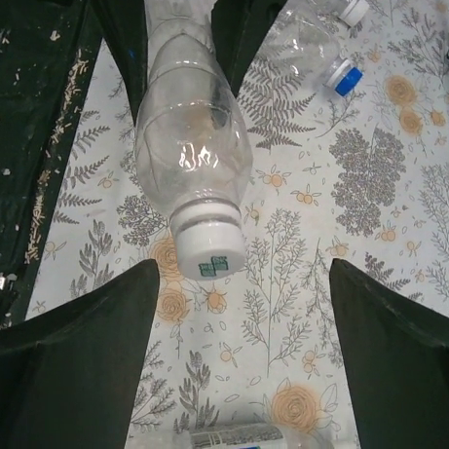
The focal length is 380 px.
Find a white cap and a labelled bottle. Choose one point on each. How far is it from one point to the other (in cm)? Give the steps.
White cap: at (205, 227), depth ≈ 15.4 cm
Labelled bottle: at (300, 47), depth ≈ 43.2 cm
Gap in the image plane ≈ 21.3 cm
Depth gap = 43.2 - 15.4 = 27.8 cm
Total distance = √(gap in the image plane² + depth gap²) = √(21.3² + 27.8²) = 35.0 cm
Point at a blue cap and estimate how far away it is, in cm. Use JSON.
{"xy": [352, 78], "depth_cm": 38.5}
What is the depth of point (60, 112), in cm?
37.4
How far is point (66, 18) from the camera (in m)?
0.390
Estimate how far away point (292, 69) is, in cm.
42.4
